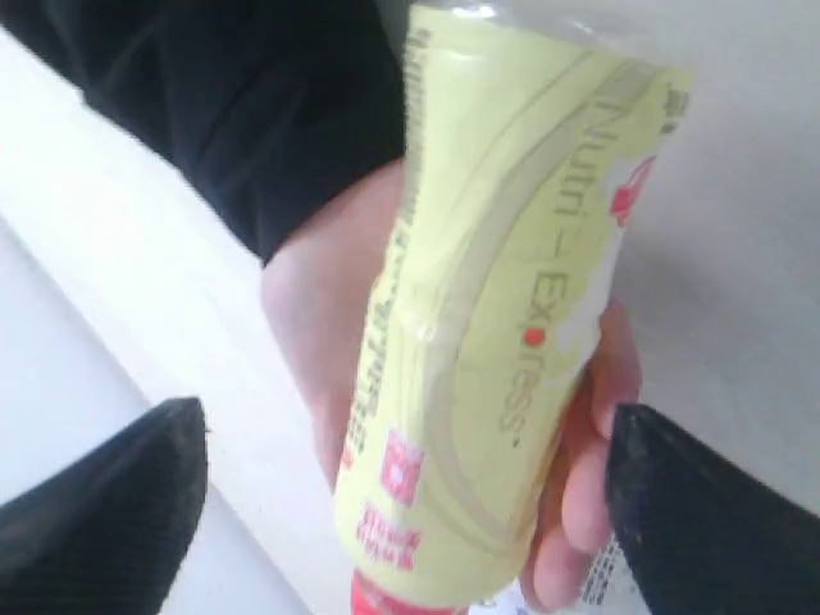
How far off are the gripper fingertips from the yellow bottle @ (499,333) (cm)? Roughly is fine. 3 cm
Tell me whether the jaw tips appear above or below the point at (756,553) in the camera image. above
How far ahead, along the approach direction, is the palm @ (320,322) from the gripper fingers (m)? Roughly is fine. 0.09 m
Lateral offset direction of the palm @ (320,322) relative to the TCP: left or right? left
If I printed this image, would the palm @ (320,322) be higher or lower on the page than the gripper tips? higher
